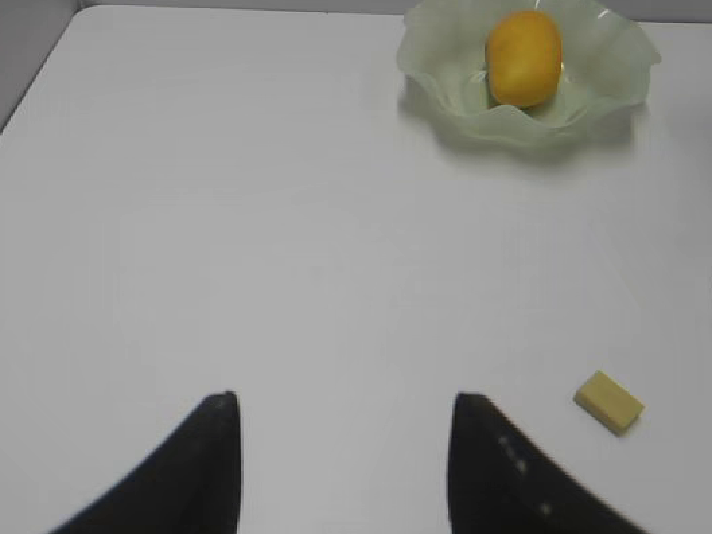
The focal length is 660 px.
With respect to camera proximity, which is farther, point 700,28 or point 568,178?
point 700,28

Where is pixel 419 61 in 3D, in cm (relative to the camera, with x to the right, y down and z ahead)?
(5.4, -17.5, 56.8)

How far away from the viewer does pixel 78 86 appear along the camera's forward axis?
1.949 feet

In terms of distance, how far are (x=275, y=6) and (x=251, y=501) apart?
516mm

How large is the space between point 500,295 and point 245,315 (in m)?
0.170

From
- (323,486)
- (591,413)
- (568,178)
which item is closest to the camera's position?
(323,486)

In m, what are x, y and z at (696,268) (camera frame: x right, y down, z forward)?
(0.234, 0.001, 0.470)

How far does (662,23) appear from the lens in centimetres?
68.8

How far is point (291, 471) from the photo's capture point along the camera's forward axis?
1.194ft

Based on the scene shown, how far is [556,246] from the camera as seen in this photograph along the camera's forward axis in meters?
0.480

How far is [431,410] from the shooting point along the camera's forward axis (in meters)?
0.391

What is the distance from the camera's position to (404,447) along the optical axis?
376 mm

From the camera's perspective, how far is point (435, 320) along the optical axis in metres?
0.433

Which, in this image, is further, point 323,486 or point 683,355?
point 683,355

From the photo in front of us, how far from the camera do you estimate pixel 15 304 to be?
0.432 meters

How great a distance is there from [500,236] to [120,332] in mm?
271

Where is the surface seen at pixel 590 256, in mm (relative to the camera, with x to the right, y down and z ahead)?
(164, -8, 475)

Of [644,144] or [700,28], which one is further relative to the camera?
[700,28]

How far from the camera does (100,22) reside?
667 mm

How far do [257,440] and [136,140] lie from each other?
29.6 cm

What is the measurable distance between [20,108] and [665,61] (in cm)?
59.0

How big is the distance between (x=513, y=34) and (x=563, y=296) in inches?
9.82

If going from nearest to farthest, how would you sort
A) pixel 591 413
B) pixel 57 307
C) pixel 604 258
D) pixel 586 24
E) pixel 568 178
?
pixel 591 413
pixel 57 307
pixel 604 258
pixel 568 178
pixel 586 24
